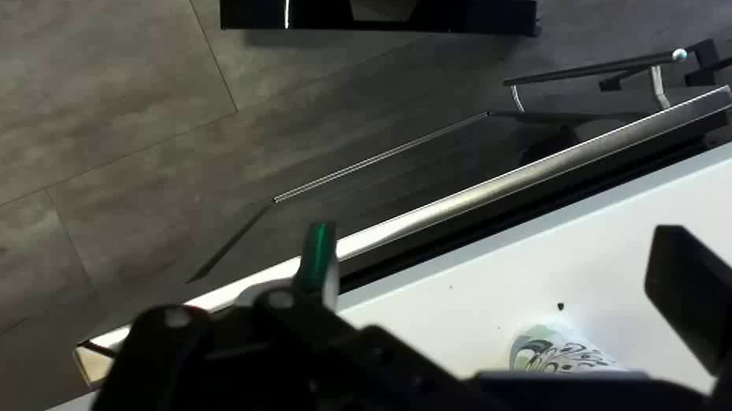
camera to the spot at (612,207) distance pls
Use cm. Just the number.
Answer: 43.8
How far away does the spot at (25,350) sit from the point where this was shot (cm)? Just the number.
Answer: 139.6
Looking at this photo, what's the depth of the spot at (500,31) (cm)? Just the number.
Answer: 118.7
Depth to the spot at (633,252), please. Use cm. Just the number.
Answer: 44.4
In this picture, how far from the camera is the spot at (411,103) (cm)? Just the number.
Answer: 128.1
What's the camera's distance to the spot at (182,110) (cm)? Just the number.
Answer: 128.4
